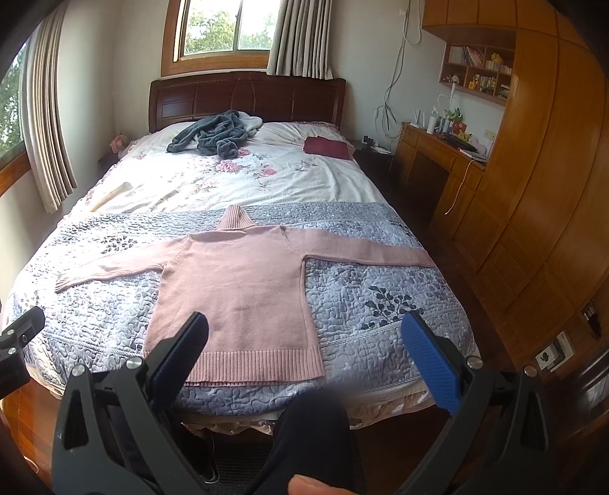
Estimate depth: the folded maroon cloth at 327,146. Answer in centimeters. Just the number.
155

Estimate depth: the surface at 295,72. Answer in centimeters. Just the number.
160

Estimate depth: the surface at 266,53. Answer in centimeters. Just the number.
151

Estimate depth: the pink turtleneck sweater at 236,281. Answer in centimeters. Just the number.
64

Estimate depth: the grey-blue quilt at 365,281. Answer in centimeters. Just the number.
68

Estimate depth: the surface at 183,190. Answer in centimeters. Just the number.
102

